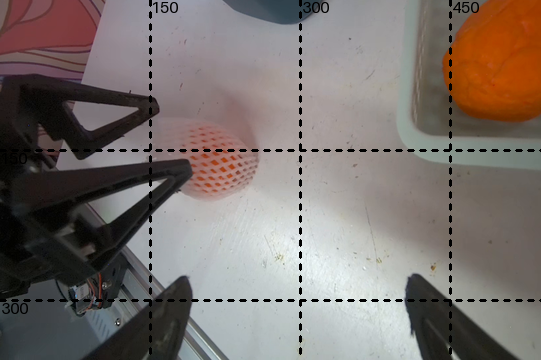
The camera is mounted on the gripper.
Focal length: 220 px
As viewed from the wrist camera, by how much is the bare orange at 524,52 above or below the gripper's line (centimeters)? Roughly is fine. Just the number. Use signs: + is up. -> +8
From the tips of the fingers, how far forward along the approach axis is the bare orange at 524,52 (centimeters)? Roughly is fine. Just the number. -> 6
